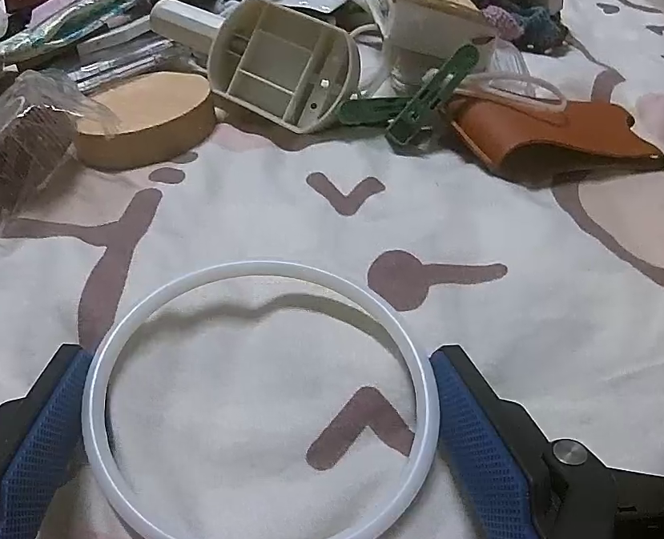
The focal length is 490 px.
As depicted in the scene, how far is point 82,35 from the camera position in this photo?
0.731 feet

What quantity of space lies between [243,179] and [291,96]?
48 mm

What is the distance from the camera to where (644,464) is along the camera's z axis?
100mm

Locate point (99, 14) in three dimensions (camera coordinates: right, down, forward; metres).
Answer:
(-0.127, -0.142, 0.229)

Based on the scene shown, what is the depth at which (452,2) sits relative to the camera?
0.207 metres

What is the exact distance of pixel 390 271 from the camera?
149 mm

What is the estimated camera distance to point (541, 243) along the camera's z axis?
156 mm

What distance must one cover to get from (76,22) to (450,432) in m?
0.261

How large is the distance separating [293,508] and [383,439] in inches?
1.02

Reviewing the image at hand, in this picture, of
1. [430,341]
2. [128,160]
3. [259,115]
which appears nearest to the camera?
[430,341]

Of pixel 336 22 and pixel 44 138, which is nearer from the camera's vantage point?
pixel 44 138

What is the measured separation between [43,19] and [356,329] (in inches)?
10.38

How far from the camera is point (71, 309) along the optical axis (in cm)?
12.9

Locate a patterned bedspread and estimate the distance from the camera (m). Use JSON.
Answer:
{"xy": [538, 231], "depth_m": 0.160}

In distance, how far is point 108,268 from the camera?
142mm

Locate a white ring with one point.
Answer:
[405, 358]

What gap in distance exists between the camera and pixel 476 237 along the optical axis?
159 millimetres

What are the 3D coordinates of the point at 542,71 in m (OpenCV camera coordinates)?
(0.122, -0.106, 0.246)
